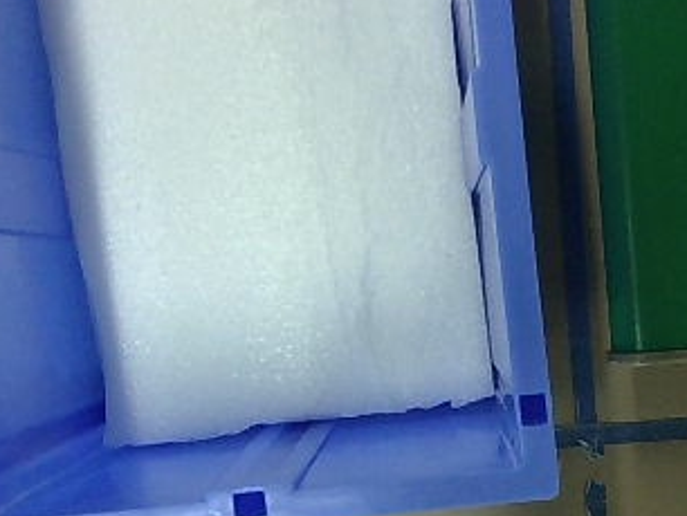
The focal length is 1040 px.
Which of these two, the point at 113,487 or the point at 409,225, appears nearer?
the point at 113,487

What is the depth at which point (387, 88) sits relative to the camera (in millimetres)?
442

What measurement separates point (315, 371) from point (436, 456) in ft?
0.310

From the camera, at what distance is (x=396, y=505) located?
33.1 centimetres

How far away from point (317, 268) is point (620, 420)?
154 millimetres

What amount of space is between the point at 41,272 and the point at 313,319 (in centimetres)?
10.9

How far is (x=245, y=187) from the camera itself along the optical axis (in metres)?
0.445

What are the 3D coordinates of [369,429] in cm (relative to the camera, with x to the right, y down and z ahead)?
(1.1, 7.1, 42.6)

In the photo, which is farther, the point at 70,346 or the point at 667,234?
the point at 70,346

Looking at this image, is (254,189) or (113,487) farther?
(254,189)

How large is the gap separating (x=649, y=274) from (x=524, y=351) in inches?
3.46

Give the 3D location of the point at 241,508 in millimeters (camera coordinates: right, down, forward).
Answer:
(-33, 81, 335)

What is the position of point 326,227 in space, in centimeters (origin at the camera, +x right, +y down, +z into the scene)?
(-0.7, -1.2, 44.2)

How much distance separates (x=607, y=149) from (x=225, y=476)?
0.188 m

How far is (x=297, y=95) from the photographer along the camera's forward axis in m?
0.445

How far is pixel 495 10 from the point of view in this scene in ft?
1.084

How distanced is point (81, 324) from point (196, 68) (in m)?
0.118

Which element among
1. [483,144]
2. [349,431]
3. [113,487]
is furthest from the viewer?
[349,431]

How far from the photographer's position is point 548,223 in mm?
464

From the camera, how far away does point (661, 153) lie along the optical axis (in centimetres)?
39.0

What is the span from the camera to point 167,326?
0.446m

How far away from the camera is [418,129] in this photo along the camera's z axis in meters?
0.440

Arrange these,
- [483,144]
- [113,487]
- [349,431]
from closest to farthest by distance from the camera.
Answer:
[483,144], [113,487], [349,431]
